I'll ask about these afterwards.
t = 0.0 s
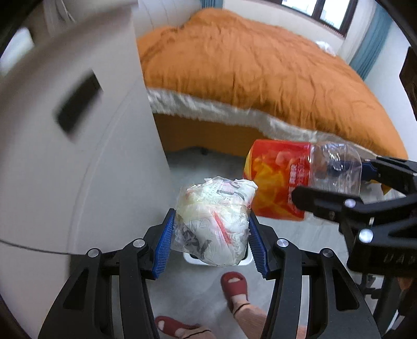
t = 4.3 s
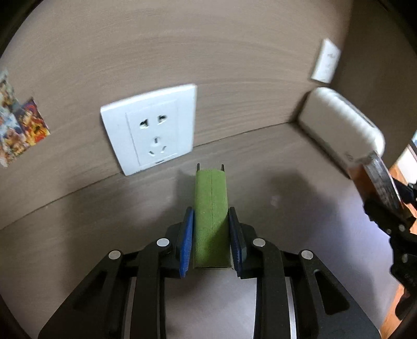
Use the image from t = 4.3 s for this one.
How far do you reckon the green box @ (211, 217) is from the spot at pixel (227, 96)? 12.6 centimetres.
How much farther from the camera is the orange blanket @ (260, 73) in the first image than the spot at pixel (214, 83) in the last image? 32.7 centimetres.
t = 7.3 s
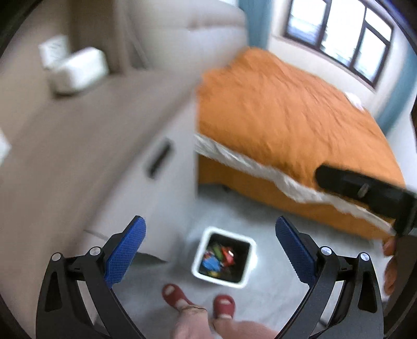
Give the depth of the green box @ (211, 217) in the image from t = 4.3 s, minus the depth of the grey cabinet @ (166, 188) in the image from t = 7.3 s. -24.2 centimetres.
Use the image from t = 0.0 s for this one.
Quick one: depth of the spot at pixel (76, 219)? 14.1 centimetres.
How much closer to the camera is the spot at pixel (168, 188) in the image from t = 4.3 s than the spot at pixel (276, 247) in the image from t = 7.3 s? 66.4 centimetres.
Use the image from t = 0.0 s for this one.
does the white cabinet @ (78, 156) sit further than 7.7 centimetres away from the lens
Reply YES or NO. YES.
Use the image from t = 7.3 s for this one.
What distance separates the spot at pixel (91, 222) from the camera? 12.3 centimetres.
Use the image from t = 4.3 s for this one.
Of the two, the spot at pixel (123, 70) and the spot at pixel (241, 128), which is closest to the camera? The spot at pixel (123, 70).
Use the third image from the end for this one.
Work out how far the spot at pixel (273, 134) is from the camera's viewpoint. 52.0 centimetres.
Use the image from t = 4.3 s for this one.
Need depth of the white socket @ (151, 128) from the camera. 13.2 centimetres.
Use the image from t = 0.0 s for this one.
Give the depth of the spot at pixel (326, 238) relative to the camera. 71.2 centimetres.
